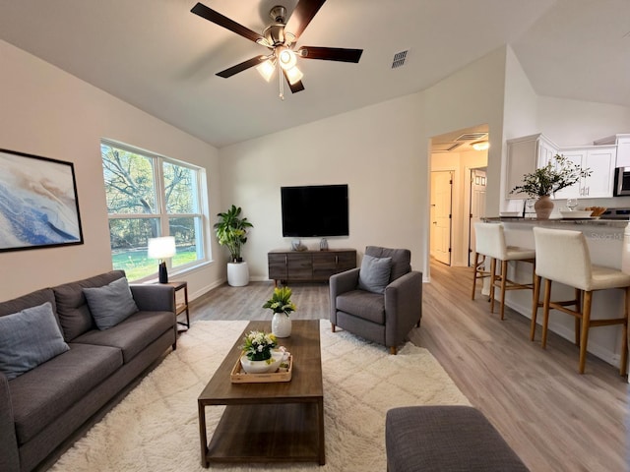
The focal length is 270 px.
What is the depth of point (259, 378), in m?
1.52
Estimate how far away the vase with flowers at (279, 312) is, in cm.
204.5
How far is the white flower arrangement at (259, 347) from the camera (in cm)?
159.3
